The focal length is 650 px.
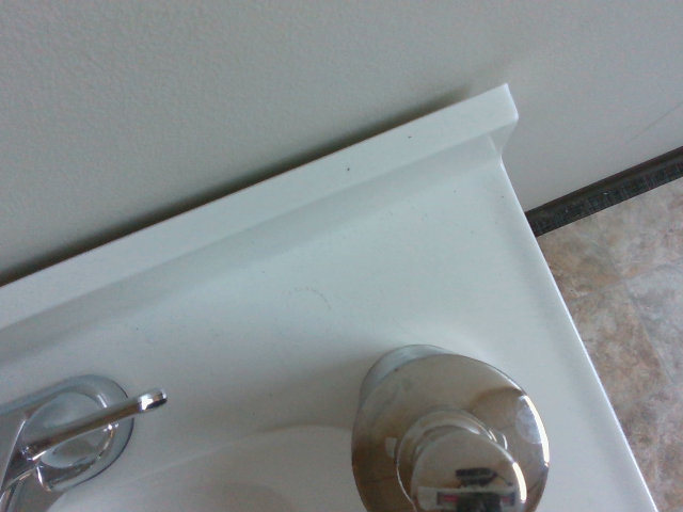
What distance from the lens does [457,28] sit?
0.894 ft

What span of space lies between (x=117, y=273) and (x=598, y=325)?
1252 mm

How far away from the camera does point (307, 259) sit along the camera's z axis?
1.243 feet

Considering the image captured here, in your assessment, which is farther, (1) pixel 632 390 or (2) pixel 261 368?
(1) pixel 632 390

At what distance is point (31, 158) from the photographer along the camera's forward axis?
24.2 cm

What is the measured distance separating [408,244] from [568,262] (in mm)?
1104

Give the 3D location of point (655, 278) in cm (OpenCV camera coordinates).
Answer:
(66.6, 6.2, 139.1)

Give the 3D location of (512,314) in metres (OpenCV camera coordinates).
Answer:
(0.098, 0.037, 0.376)

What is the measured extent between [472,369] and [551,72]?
202 millimetres

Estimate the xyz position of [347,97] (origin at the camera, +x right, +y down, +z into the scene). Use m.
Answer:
(0.002, -0.069, 0.294)

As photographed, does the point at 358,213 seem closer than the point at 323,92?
No

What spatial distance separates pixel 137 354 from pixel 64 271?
7.7cm

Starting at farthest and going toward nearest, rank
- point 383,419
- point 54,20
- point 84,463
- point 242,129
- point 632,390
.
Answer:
1. point 632,390
2. point 84,463
3. point 242,129
4. point 383,419
5. point 54,20

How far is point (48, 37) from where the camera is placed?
0.189m

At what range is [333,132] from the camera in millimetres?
324

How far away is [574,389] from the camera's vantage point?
1.221ft

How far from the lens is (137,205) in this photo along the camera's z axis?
316 millimetres

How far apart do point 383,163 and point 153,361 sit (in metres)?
0.175

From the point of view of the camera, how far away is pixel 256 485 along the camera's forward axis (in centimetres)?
36.7

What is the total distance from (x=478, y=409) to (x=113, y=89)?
0.167m

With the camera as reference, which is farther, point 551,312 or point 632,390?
point 632,390

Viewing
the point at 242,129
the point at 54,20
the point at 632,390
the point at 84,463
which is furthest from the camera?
the point at 632,390

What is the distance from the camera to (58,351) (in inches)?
14.75
